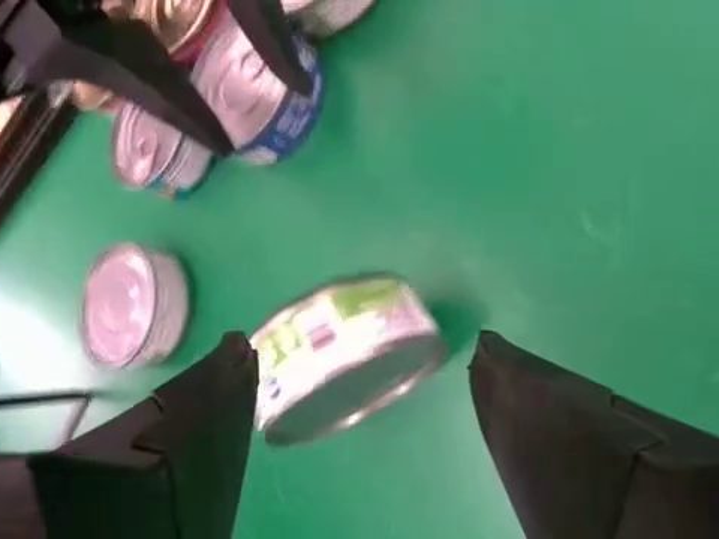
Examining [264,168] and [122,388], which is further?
[122,388]

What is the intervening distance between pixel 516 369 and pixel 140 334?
27.0 cm

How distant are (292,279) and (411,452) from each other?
0.377ft

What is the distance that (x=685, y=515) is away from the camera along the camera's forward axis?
0.176ft

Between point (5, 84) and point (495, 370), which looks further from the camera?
point (5, 84)

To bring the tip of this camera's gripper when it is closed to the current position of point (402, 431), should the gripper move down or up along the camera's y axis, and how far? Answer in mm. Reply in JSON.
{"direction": "down", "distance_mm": 59}

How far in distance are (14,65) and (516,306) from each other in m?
0.225

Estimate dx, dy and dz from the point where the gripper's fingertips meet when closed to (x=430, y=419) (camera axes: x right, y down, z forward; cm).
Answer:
(3.2, 5.1, 12.1)

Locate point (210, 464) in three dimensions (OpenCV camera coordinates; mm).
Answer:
(-22, 29, 71)

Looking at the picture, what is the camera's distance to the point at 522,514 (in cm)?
8.6

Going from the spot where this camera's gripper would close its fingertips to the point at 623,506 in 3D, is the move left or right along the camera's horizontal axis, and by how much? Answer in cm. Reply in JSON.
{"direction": "right", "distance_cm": 3.2}

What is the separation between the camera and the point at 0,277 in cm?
48.0

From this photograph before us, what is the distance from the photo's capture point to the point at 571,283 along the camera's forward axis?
0.683ft

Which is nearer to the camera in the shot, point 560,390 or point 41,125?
point 560,390

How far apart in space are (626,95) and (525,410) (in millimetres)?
176

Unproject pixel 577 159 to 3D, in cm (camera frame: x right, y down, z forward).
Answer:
(9.1, -4.6, 21.3)

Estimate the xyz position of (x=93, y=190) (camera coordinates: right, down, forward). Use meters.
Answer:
(-0.234, -0.069, 0.406)

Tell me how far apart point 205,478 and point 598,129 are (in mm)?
207

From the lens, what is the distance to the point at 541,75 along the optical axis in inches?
8.88

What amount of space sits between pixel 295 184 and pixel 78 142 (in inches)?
10.68

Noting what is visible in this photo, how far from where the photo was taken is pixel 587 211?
0.685 ft

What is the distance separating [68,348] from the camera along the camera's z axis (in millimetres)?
398

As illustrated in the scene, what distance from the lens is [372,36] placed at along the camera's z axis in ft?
0.904

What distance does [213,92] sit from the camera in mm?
291

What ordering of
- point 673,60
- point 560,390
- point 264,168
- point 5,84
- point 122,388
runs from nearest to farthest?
point 560,390, point 5,84, point 673,60, point 264,168, point 122,388

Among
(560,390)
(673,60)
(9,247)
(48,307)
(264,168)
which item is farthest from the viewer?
(9,247)

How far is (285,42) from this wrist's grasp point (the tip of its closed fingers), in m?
0.127
